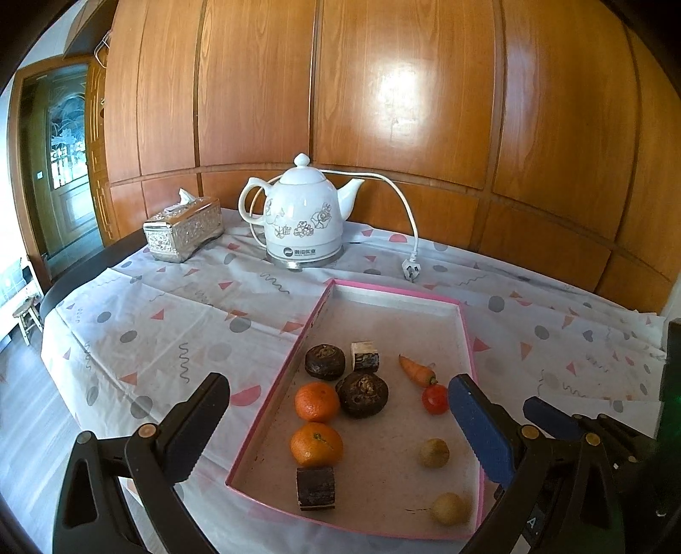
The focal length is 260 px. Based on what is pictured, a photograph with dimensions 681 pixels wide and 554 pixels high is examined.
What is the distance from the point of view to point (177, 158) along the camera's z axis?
633 mm

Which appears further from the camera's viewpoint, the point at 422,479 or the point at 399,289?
the point at 399,289

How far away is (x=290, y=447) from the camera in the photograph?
17.8cm

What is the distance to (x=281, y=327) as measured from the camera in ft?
1.09

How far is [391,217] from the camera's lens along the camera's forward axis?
54.4 cm

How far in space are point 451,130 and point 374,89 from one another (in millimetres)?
175

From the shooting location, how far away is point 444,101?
36.9 centimetres

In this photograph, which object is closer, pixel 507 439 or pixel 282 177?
pixel 507 439

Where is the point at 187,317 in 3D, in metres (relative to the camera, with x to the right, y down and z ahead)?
(-0.221, 0.031, 0.337)

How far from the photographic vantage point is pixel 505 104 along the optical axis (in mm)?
323

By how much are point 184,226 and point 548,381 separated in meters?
0.70

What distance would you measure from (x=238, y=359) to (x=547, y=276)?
626mm

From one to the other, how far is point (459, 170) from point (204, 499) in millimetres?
622

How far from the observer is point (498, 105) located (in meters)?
0.33

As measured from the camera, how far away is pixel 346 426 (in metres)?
0.22

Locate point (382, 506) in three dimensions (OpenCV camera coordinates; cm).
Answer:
(3.5, 16.3, 15.3)

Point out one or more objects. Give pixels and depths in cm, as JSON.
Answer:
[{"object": "silver tissue box", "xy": [183, 230], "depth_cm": 46.8}, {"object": "small carrot", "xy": [417, 370], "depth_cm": 25.3}, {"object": "pink-rimmed tray", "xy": [392, 292], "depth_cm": 36.2}, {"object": "red tomato", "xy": [435, 399], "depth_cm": 21.9}, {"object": "white flowered kettle", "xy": [302, 213], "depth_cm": 41.2}]

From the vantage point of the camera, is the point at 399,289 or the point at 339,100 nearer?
the point at 399,289
